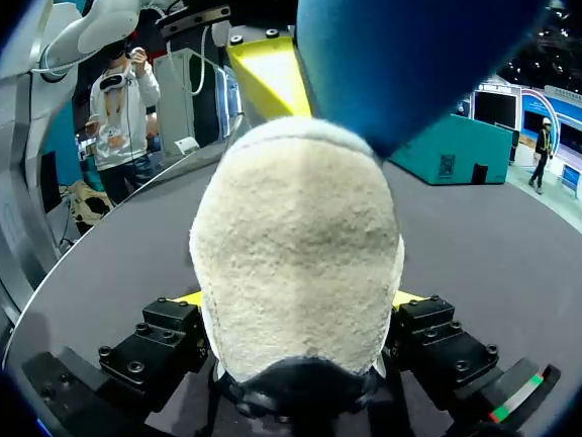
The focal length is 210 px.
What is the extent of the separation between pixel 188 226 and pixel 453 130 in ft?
1.50

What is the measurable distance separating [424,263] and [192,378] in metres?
0.20

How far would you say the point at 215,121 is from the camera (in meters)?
4.50

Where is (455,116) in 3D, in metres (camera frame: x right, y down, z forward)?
(0.292, -0.180, 0.267)

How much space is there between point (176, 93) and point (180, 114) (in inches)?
21.70

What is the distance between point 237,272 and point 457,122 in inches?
16.77

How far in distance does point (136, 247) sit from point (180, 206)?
0.11 meters

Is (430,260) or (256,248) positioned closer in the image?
(256,248)

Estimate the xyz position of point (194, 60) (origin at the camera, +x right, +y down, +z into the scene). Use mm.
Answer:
(-2446, -3876, 3840)

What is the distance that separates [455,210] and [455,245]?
99 mm

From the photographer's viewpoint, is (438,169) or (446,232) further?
(438,169)

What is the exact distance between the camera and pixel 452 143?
0.29 meters

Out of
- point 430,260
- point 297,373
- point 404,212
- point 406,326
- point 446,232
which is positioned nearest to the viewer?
point 297,373

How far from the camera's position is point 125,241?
0.23 m

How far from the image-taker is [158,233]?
0.24 metres

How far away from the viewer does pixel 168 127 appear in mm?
3931

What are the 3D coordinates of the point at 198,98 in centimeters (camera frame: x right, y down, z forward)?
(-216.9, -274.1, 407.4)

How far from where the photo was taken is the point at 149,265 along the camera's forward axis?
18.7 cm

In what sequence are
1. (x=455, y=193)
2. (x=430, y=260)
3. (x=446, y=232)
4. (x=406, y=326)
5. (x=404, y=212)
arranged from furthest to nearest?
(x=455, y=193) → (x=404, y=212) → (x=446, y=232) → (x=430, y=260) → (x=406, y=326)

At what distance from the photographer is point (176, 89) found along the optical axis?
3.74 metres

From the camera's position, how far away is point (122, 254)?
202 millimetres

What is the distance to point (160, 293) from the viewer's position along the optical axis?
153mm

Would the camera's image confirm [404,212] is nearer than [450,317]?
No
